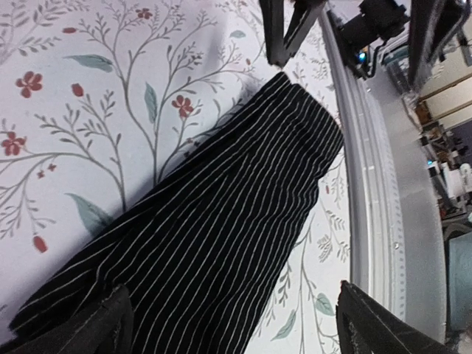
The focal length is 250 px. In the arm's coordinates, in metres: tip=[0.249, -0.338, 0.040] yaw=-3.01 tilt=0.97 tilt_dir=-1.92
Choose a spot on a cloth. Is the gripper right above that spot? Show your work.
Cloth: pixel (199, 252)
Going straight down, the gripper lands at: (205, 294)
Offset right in the picture ~ -0.004 m
Offset up in the picture ~ 0.021 m
Picture right, in the arm's axes = (cos(yaw), sin(yaw)) = (cos(-3.01), sin(-3.01)) = (-0.991, -0.131)
Picture up, in the arm's axes = (-sin(yaw), cos(yaw)) = (0.131, -0.991)
Move = offset right * picture right + offset up * picture up = -0.004 * (-0.991, -0.131) + 0.021 * (0.131, -0.991) = (0.007, -0.020) m
Goal = tip + move = (0.249, -0.338) + (0.007, -0.020) = (0.256, -0.358) m
Distance to move = sqrt(0.007**2 + (-0.020)**2) = 0.021 m
Lined up (within 0.02 m)? 0.021 >= 0.02, so no
